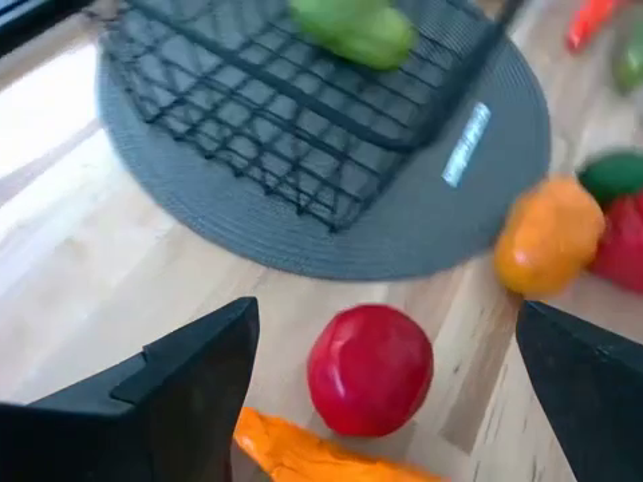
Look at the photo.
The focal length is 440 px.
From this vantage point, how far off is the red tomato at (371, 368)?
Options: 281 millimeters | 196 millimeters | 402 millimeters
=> 196 millimeters
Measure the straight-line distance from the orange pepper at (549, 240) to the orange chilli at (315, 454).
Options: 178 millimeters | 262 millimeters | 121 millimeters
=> 178 millimeters
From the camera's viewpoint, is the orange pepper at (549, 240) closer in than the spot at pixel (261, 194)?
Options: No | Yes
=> Yes
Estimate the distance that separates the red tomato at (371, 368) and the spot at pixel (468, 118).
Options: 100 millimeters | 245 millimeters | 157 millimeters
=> 245 millimeters
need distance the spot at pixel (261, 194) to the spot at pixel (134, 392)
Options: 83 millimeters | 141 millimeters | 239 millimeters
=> 239 millimeters
